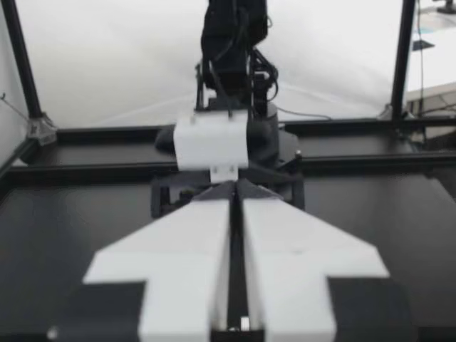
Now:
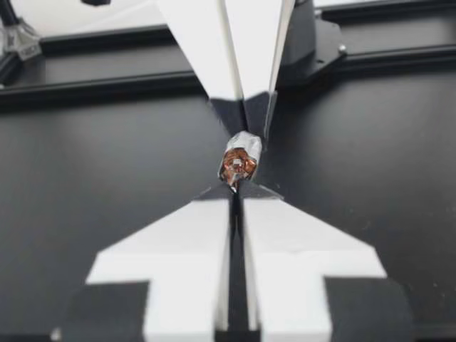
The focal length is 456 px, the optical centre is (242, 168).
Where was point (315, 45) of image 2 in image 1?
[279, 149]
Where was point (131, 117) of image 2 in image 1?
[132, 194]
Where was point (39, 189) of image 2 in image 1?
[58, 243]
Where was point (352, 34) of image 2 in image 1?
[306, 144]
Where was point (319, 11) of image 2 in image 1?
[282, 124]
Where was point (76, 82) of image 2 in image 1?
[89, 165]
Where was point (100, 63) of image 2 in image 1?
[107, 152]
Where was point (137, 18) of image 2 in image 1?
[137, 120]
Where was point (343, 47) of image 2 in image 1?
[298, 151]
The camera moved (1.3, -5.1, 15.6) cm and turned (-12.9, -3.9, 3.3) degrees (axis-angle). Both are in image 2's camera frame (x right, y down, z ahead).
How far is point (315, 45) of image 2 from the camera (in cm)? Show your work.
Same point in image 1: (279, 149)
Lens distortion: small
With the camera's turn undone = (279, 149) rotated by (12.9, 3.9, -3.3) degrees = (308, 40)
Disparity in x = 308 - 315 = -7 px, too small to triangulate
Depth by eye ≈ 59.9 cm
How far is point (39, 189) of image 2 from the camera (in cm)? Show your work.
Same point in image 1: (58, 243)
Lens distortion: small
With the camera's turn undone = (58, 243) rotated by (12.9, 3.9, -3.3) degrees = (97, 148)
Disparity in x = 97 - 39 = 58 px
Pixels from centre = 97 - 242 = -145 px
Depth = (focal length * move right - pixels from centre * move ahead) / disparity = (456 * 1.3 - (-145) * 15.6) / 58 = (592.8 - (-2262)) / 58 = 2854.8 / 58 = 49.2 cm
